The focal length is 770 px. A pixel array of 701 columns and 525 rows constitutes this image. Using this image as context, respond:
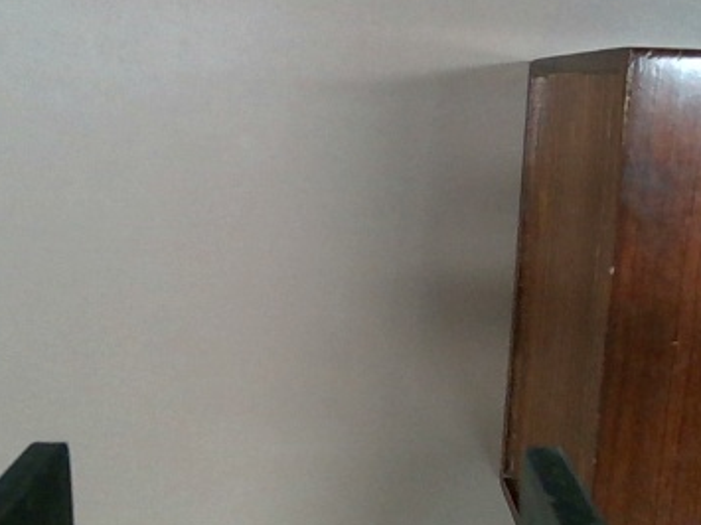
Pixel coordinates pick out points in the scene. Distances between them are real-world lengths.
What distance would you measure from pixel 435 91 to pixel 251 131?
0.476ft

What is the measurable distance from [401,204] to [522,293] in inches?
4.53

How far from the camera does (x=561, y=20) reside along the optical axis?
0.57 meters

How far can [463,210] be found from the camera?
603mm

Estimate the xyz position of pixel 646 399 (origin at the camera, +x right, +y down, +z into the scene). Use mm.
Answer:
(157, 72, 414)

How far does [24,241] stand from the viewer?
0.61 metres

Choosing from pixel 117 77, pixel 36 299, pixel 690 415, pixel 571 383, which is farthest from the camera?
pixel 36 299

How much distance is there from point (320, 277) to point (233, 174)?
0.11 metres

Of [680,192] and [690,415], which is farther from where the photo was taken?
[690,415]

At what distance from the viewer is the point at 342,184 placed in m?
0.60

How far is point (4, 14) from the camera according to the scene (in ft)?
1.86

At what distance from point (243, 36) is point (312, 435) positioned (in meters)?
0.33

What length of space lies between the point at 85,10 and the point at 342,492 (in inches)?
17.30

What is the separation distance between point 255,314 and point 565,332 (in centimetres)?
25.4

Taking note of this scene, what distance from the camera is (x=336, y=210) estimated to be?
603mm

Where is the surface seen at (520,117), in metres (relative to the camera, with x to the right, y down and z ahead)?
(0.132, -0.113, 0.587)

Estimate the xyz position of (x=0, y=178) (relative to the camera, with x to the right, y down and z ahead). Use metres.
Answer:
(-0.276, -0.066, 0.595)

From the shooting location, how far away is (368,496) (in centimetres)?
65.8

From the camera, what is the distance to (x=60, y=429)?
64.3 centimetres

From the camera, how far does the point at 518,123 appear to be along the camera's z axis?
0.59m

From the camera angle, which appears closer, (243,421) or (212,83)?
(212,83)

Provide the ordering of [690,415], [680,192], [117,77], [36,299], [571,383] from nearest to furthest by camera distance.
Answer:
1. [680,192]
2. [690,415]
3. [571,383]
4. [117,77]
5. [36,299]

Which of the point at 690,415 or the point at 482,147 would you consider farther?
the point at 482,147
